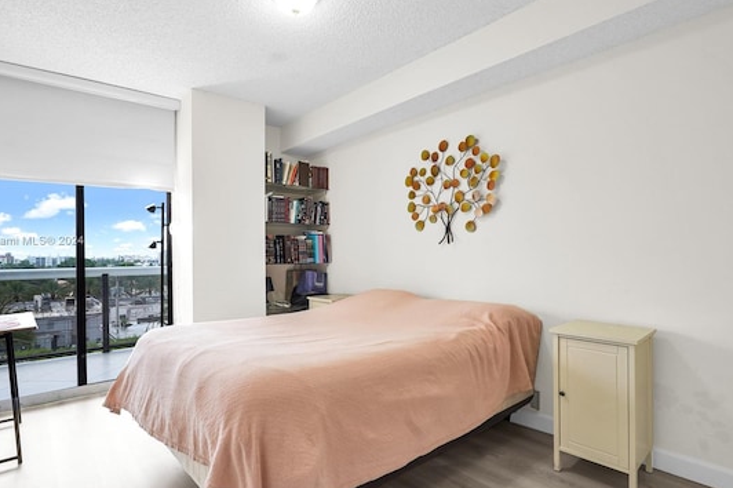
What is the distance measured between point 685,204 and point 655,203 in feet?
0.42

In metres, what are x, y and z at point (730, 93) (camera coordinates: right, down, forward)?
(1.73, -0.72, 2.05)

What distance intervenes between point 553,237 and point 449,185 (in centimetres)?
85

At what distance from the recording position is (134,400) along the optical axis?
82.4 inches

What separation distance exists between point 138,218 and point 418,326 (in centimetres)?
280

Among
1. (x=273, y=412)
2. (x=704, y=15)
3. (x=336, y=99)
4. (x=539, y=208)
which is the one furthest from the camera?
(x=336, y=99)

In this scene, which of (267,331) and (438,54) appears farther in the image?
(438,54)

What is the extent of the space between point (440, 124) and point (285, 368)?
2.38 metres

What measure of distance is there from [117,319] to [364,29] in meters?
3.36

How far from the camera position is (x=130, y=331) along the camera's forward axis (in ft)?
12.8

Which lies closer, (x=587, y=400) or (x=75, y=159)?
(x=587, y=400)

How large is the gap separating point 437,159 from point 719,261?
182cm

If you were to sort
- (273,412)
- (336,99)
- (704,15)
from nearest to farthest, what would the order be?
(273,412), (704,15), (336,99)

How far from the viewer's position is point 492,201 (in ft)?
9.67

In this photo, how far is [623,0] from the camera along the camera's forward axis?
2.06 metres

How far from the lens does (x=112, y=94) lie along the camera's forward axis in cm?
324

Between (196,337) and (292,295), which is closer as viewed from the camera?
(196,337)

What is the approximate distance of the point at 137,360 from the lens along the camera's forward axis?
7.18 ft

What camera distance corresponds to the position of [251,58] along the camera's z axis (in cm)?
288

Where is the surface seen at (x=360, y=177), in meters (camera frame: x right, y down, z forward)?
(-0.06, -0.64, 3.97)

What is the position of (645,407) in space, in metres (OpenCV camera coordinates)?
(1.40, 0.82, 2.16)

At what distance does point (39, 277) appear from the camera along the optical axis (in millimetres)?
3281

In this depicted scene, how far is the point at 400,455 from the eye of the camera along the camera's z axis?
5.64 ft
